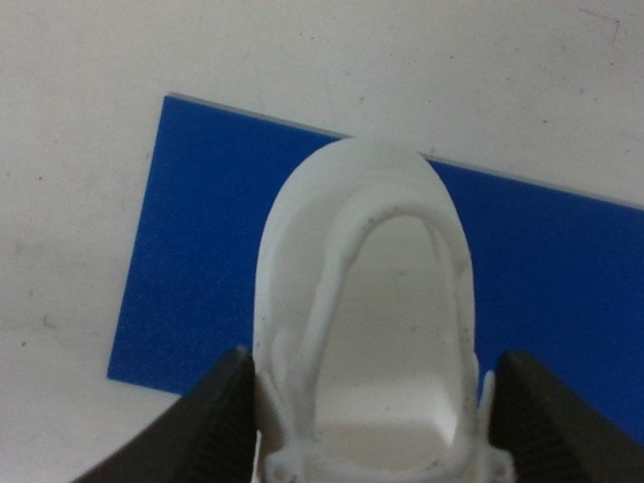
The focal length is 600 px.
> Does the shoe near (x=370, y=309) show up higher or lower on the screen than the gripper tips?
higher
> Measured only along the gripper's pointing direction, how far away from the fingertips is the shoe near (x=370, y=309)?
36 millimetres
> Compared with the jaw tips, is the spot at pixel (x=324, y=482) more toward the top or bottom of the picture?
bottom
